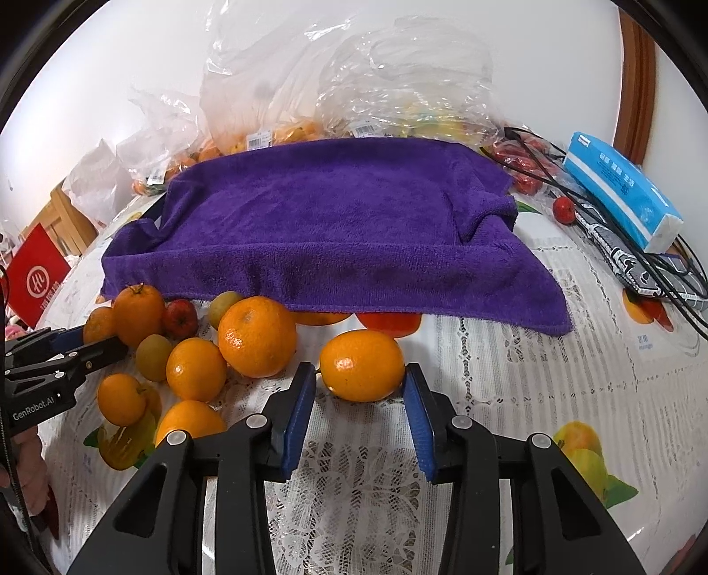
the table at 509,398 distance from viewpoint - 11.3 cm.
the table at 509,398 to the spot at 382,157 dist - 26.3 cm.
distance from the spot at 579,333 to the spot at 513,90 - 42.8 cm.
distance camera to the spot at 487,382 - 12.0 cm.
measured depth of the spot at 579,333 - 12.9 cm.
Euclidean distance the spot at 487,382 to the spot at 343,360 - 7.3 cm.
